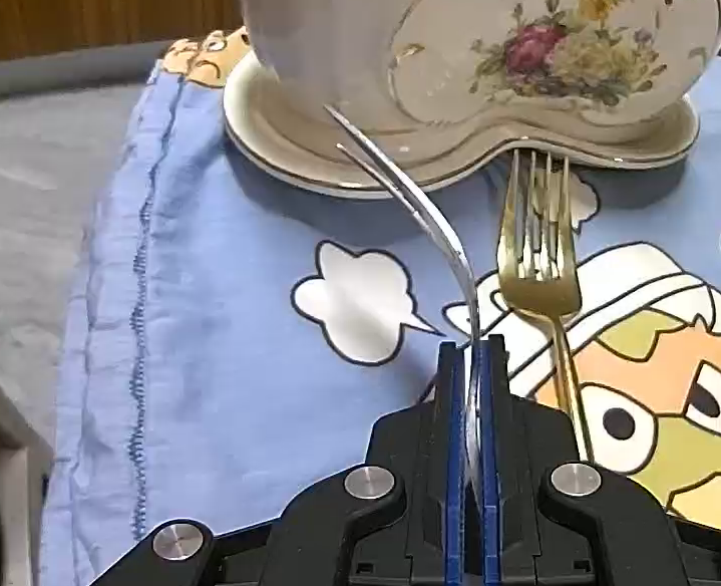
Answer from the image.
viewer distance to the spot at pixel (x=90, y=385):
154 millimetres
viewer distance to the spot at pixel (x=147, y=482):
139 millimetres
viewer distance to the spot at pixel (x=367, y=495):
79 millimetres
viewer distance to the spot at pixel (x=80, y=449):
146 millimetres
viewer distance to the spot at pixel (x=83, y=473):
142 millimetres
viewer distance to the spot at pixel (x=474, y=250):
198 millimetres
